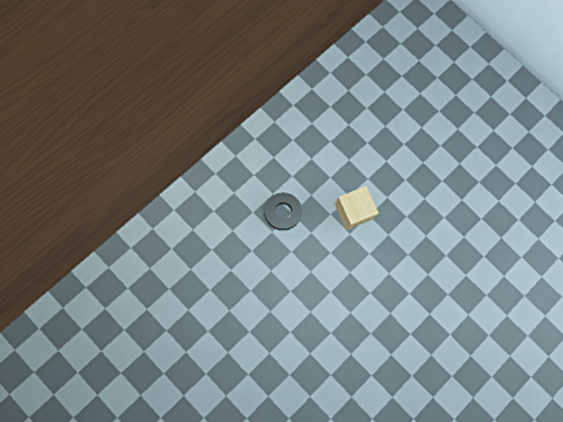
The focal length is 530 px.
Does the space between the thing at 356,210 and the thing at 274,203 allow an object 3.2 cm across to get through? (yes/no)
yes

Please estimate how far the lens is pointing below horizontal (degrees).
76

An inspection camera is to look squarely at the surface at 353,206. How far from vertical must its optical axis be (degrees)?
1

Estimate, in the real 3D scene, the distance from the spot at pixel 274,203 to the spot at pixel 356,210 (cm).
15.2

